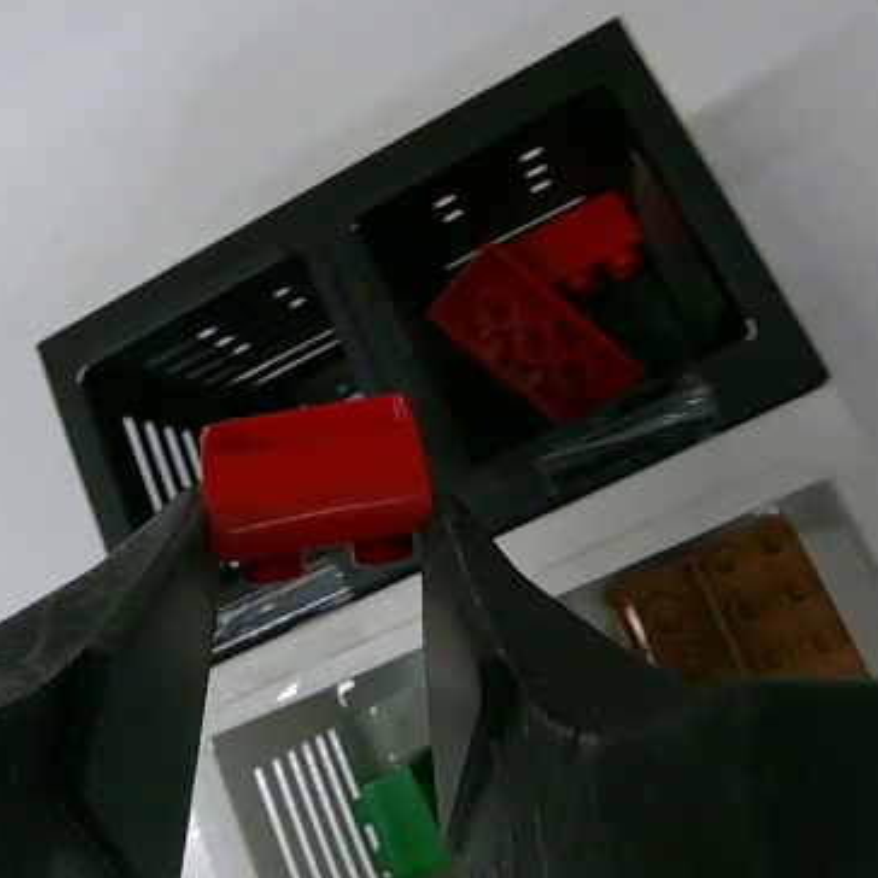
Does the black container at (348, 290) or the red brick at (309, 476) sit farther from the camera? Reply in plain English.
As for the black container at (348, 290) and the red brick at (309, 476), the farther away is the black container.

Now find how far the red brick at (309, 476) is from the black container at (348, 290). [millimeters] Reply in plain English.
The distance of the black container at (348, 290) from the red brick at (309, 476) is about 123 millimeters.

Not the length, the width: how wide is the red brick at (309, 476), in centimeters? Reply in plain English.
A gripper closing on the red brick at (309, 476) needs an opening of about 2.2 centimeters.

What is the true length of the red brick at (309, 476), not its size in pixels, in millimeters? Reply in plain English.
The overall length of the red brick at (309, 476) works out to 32 millimeters.

